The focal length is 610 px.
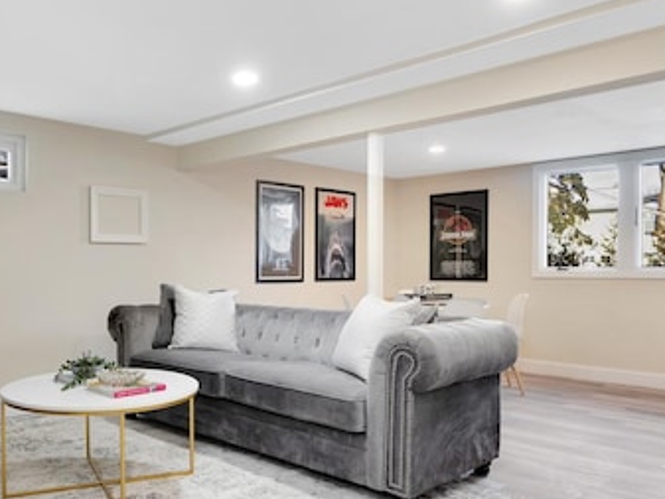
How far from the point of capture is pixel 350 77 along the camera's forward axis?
3.86 m

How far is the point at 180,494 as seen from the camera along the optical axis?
111 inches

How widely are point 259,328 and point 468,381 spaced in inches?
64.2

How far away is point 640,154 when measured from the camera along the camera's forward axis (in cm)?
645

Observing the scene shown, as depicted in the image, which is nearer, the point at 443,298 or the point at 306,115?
the point at 306,115

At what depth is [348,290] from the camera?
24.5 ft

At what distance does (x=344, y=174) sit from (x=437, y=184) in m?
1.23

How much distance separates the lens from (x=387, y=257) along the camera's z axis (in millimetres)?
8227

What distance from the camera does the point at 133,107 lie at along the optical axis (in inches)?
167

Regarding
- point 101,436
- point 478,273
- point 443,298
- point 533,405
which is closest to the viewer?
point 101,436

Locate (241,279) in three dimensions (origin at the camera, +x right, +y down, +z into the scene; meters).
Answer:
(-0.93, 0.30, 6.15)

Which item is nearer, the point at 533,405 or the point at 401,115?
the point at 401,115

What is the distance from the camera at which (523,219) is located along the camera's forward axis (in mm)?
7172

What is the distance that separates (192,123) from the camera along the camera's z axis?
4.73 metres

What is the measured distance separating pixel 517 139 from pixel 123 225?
3.48m

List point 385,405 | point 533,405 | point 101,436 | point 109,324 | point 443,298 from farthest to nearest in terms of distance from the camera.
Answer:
1. point 443,298
2. point 533,405
3. point 109,324
4. point 101,436
5. point 385,405

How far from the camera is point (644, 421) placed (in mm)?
4858

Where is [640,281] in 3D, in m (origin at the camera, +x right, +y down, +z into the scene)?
(2.82, 0.31, 6.42)

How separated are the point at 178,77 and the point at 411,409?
234cm

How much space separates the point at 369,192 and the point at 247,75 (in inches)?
53.1

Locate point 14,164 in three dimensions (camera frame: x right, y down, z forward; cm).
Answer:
(-240, -65, 430)

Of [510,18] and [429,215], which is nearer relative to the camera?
[510,18]

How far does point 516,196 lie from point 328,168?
2.05m
